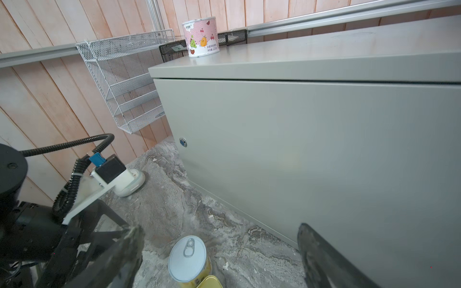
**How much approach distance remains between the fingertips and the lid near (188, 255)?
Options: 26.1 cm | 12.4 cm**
12.4 cm

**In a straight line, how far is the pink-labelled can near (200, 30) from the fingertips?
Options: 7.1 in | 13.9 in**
13.9 in

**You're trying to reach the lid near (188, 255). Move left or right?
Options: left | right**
left

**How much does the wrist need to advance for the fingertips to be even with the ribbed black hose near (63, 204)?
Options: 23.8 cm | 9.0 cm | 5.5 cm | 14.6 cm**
9.0 cm

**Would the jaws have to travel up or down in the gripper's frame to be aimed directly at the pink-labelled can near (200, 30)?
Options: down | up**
up

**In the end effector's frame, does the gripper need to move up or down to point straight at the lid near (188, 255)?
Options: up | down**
down

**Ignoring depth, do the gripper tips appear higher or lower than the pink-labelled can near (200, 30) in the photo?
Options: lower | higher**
lower

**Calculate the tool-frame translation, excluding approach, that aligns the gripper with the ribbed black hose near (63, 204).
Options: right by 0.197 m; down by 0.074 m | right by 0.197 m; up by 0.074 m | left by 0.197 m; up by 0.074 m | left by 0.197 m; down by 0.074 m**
left by 0.197 m; down by 0.074 m

